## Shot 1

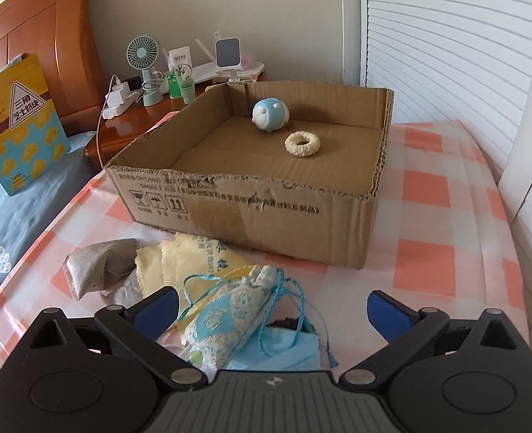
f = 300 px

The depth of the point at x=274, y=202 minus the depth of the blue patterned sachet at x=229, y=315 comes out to 3.6 centimetres.
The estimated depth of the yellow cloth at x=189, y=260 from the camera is 22.7 centimetres.
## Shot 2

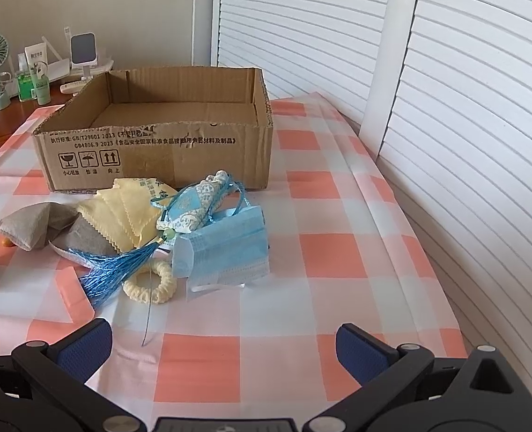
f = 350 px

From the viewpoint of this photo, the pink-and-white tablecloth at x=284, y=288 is 27.6 centimetres away.
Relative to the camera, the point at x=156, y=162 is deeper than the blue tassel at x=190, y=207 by 5.5 centimetres.
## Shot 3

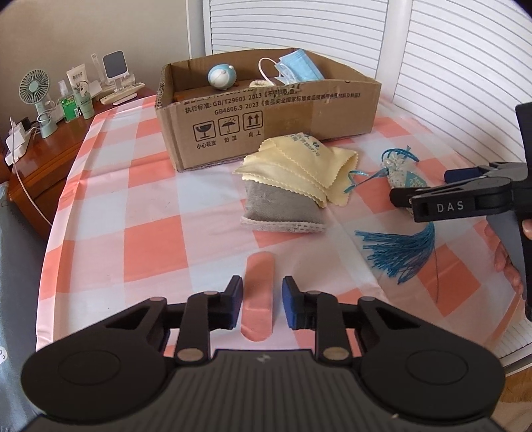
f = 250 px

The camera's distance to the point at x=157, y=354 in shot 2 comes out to 21.7 centimetres.
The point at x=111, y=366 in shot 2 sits 20.4 centimetres from the camera.
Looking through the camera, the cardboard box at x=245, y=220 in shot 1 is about 22.8 centimetres away.
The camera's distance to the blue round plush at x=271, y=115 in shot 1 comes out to 36.1 centimetres.
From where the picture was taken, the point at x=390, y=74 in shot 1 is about 66.2 centimetres away.
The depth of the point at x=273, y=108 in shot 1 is 35.9 centimetres.
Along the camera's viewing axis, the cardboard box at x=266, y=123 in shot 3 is 23.4 centimetres out.
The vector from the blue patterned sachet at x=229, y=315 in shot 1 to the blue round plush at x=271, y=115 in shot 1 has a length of 27.1 centimetres.
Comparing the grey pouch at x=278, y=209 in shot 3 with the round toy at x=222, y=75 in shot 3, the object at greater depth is the round toy.
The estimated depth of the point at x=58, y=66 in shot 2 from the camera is 78.4 centimetres.
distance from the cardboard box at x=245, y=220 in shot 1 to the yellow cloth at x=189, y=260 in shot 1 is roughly 5.4 centimetres
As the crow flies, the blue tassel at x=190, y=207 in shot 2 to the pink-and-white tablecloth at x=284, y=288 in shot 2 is 10.1 centimetres.
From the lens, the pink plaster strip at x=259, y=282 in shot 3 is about 15.4 centimetres away.
